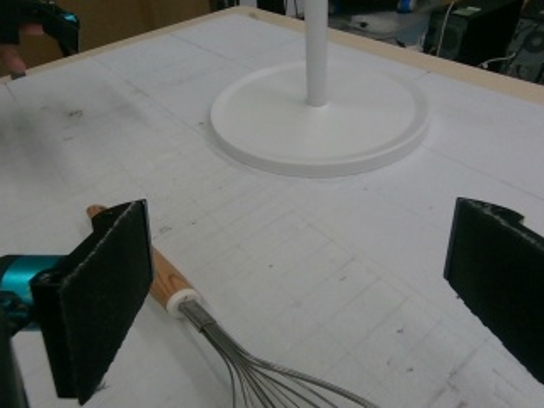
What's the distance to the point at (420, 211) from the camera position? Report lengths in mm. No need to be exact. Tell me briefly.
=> 256mm or so.
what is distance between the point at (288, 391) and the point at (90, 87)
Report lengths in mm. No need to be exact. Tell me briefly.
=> Close to 441mm.
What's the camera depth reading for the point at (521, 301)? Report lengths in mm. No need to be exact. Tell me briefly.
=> Roughly 77mm.
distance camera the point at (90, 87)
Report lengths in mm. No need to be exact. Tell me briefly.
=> Roughly 459mm from the viewpoint.
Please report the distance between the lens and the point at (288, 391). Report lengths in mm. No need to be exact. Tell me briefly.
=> 173mm, roughly.
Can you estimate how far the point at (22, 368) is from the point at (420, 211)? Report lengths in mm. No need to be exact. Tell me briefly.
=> Best guess: 255mm.
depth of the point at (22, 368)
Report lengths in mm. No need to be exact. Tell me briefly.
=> Somewhere near 188mm.
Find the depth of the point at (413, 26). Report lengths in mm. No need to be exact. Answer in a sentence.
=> It's 2426mm away.
